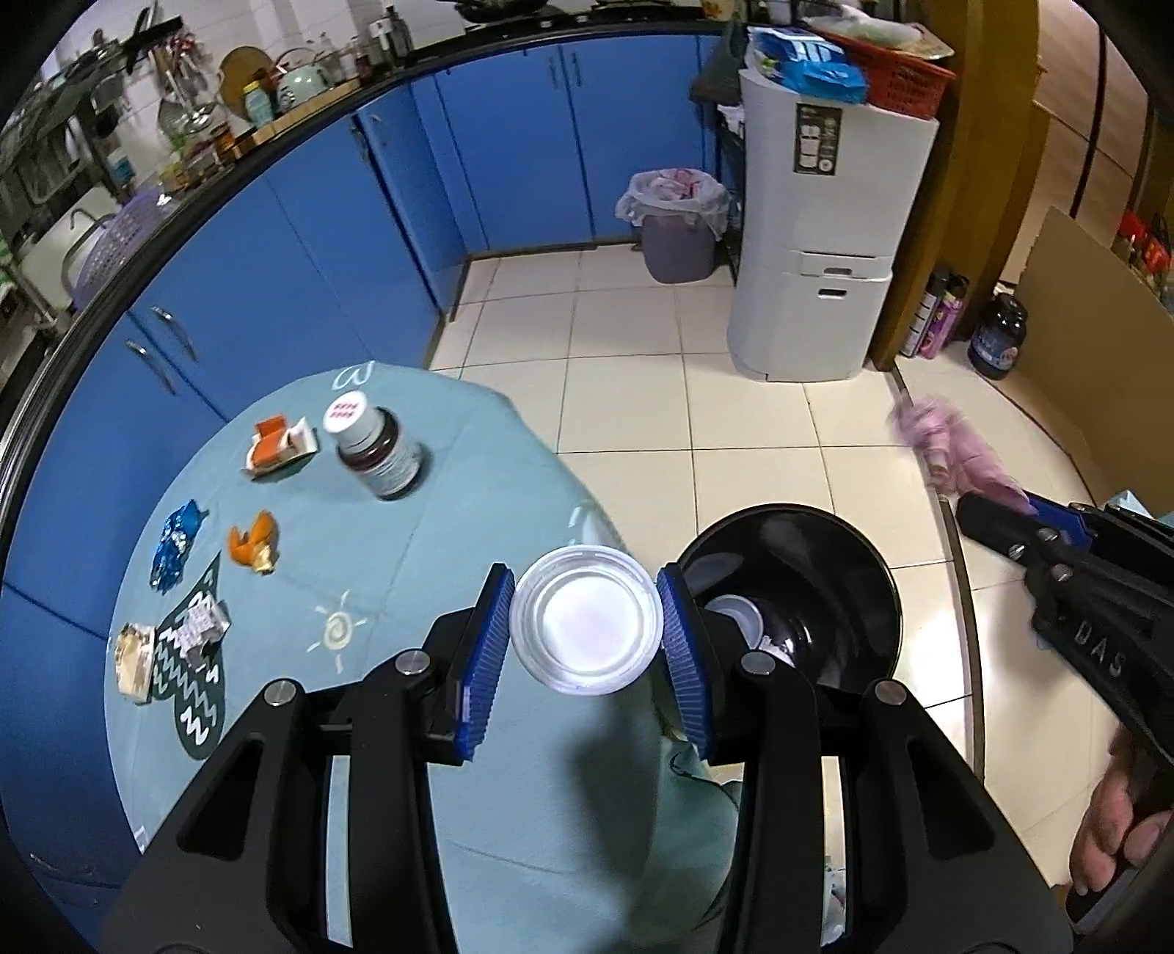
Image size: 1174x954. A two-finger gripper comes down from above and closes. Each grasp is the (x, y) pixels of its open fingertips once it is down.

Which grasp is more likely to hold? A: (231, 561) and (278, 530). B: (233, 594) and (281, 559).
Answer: A

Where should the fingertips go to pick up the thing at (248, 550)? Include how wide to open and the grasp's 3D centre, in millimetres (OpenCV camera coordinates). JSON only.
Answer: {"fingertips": [[228, 558], [282, 538]], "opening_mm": 67, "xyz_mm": [-249, 58, 270]}

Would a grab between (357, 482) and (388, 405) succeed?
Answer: Yes

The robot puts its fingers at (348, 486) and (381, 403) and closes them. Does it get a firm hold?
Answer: Yes

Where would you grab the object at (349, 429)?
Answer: [[328, 440], [426, 446]]

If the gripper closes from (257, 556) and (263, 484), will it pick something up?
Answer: No

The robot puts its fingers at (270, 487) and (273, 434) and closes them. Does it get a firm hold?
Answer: Yes

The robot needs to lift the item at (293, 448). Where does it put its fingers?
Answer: [[250, 483], [317, 420]]

